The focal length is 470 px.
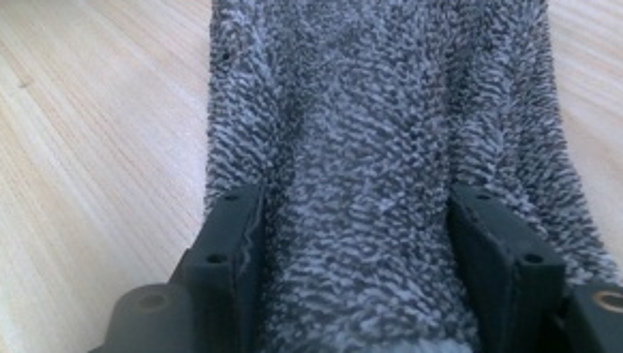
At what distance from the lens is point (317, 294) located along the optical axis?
78 millimetres

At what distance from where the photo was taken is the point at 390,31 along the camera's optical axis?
0.386 ft

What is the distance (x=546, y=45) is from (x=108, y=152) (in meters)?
0.132

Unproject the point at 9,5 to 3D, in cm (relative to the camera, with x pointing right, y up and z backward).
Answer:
(-12.8, 7.2, -19.8)

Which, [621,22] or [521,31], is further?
[621,22]

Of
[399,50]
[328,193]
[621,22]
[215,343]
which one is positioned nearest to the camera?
[215,343]

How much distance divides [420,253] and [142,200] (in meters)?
0.086

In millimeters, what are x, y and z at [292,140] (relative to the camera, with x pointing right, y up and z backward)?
(-4, 8, -106)

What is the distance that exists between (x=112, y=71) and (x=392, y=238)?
5.08 inches

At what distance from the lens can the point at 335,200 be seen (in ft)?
0.295

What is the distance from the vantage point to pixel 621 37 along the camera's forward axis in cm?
14.8

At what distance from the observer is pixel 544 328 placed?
0.225 feet

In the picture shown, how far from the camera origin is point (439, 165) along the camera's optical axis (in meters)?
0.095

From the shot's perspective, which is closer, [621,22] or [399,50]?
[399,50]

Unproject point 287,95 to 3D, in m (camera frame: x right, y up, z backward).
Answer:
(-0.006, 0.020, -0.114)

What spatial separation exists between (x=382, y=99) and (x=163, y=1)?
0.125 m

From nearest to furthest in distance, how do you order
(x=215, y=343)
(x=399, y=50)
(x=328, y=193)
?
(x=215, y=343) → (x=328, y=193) → (x=399, y=50)

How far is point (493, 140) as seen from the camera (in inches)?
3.99

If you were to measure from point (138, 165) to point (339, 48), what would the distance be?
7.0 centimetres

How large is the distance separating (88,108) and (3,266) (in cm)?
5.8

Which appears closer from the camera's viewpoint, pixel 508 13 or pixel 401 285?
pixel 401 285

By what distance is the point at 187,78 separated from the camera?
16.0 centimetres

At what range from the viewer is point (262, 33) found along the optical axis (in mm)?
128
